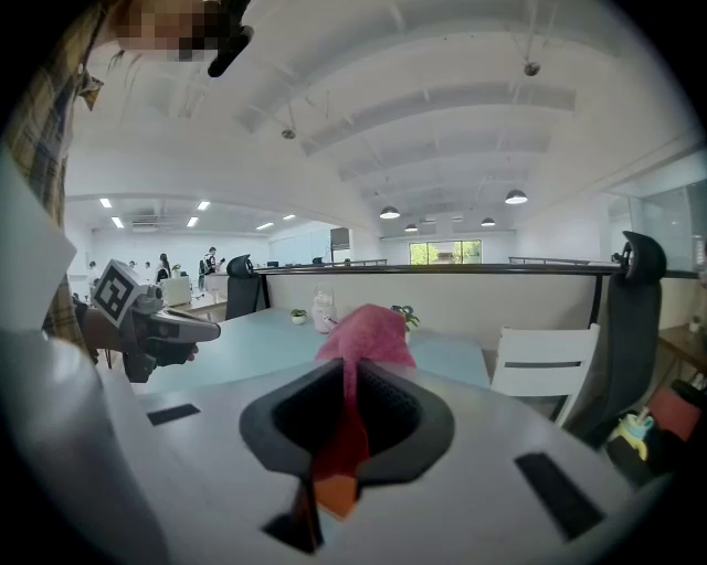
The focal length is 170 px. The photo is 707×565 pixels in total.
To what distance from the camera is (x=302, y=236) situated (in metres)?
5.660

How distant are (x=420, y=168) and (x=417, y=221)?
2.189 m

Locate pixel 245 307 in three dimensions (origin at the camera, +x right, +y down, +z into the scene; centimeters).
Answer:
(-77.4, 21.4, 104.9)

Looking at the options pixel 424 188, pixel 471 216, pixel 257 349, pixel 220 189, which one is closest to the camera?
pixel 257 349

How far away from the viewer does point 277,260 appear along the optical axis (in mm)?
5700

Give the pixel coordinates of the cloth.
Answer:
(363, 342)

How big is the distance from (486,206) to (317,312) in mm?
6365

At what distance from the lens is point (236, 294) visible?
1131mm

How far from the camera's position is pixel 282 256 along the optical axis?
571.4cm

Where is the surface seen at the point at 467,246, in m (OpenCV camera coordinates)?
(3.763, -1.023, 4.857)

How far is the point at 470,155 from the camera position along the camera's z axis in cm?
278.5

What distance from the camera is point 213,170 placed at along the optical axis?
74.48 inches

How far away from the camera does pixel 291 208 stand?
337.4 centimetres

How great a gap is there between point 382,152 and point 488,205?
3.961 meters

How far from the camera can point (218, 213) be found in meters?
4.193

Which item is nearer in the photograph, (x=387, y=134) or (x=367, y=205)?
(x=387, y=134)

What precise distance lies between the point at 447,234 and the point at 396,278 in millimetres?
5572

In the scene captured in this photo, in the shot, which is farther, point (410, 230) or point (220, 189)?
point (410, 230)
